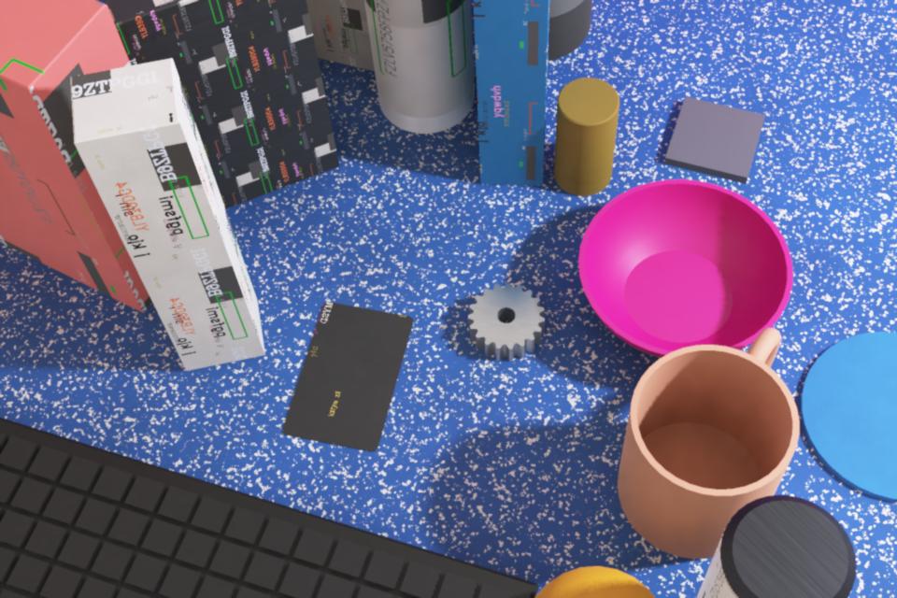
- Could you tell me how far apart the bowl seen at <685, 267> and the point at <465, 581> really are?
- around 228 millimetres
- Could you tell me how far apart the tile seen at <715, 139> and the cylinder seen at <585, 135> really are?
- around 105 millimetres
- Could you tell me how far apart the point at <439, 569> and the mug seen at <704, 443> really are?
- around 157 millimetres
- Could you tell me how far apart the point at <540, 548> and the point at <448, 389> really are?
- around 104 millimetres
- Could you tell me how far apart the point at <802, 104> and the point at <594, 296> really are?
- around 209 millimetres
